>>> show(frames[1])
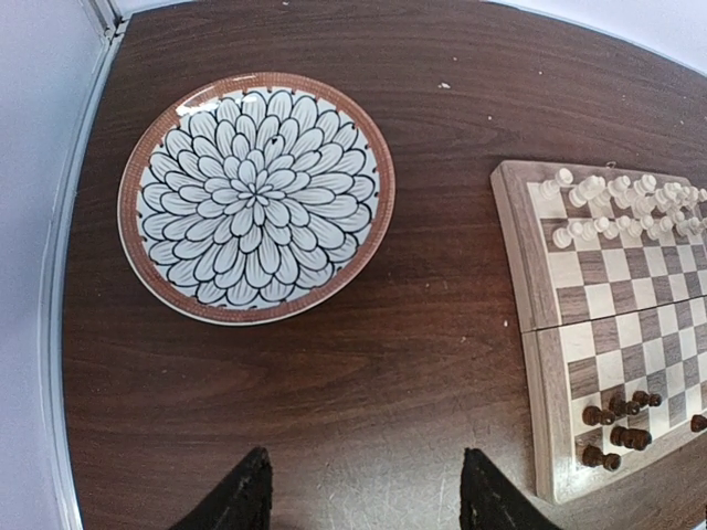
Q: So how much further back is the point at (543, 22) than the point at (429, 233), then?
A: 104mm
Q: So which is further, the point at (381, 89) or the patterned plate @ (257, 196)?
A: the point at (381, 89)
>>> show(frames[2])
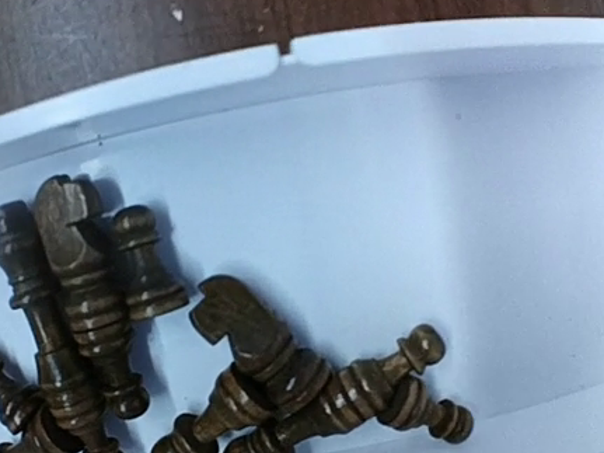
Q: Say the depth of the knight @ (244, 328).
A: 109mm
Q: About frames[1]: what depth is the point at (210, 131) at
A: 278mm
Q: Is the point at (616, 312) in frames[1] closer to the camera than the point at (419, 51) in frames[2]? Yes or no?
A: no
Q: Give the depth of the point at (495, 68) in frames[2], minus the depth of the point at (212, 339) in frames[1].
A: -146mm
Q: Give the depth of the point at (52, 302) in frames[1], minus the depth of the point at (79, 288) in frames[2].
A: 140mm
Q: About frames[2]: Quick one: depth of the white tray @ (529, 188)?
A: 121mm
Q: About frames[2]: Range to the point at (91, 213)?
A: 106mm
